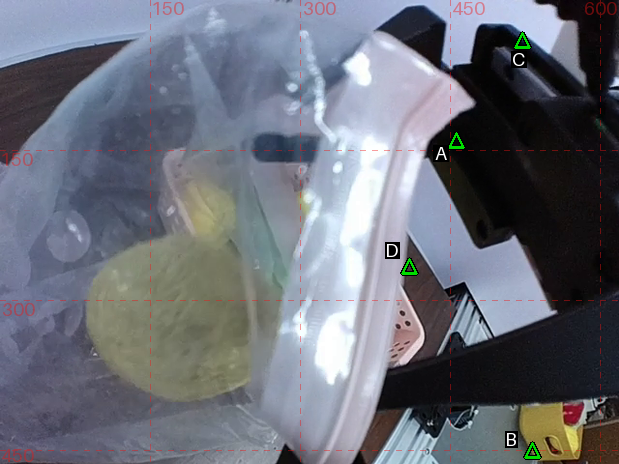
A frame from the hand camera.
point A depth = 4.8 inches
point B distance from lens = 21.9 inches
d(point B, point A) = 33.1 inches
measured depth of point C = 3.1 inches
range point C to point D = 19.3 inches
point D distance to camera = 21.6 inches
